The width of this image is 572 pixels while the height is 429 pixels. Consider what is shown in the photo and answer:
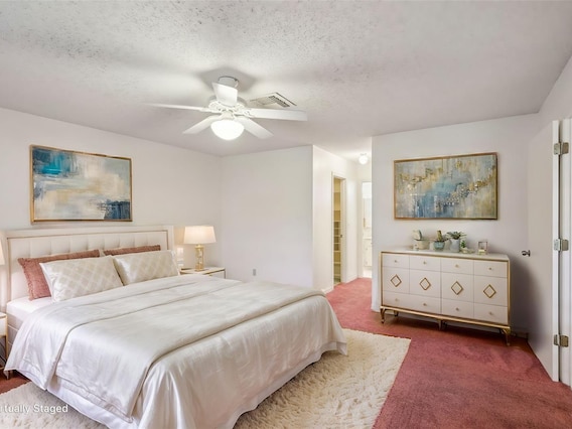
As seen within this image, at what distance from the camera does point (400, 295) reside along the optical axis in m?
3.61

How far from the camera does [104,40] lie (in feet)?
6.39

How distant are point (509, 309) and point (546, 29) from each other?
8.22ft

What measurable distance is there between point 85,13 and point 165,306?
200cm

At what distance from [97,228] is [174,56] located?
2573 mm

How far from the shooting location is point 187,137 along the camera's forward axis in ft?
14.0

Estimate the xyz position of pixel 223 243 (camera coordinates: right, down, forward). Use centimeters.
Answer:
(-114, 53, 567)

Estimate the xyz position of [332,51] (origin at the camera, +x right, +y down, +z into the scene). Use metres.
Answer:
(0.31, -1.08, 2.03)

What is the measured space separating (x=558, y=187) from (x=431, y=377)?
5.93ft

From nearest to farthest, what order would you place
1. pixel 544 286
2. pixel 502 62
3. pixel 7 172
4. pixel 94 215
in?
pixel 502 62
pixel 544 286
pixel 7 172
pixel 94 215

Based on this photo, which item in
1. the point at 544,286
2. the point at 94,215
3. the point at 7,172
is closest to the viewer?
the point at 544,286

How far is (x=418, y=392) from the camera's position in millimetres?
2278

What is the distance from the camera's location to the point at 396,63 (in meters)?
2.16

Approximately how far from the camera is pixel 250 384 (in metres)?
1.97

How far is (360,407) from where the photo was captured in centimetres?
211

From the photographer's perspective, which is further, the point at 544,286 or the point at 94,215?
the point at 94,215

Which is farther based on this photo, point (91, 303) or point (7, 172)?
point (7, 172)

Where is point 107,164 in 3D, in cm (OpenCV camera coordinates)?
(-223, -62, 394)

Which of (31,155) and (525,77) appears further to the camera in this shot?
(31,155)

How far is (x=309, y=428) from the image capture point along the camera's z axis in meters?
1.91

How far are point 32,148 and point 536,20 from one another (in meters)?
4.39

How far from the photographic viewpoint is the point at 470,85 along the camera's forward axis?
252cm

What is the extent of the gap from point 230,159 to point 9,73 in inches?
132
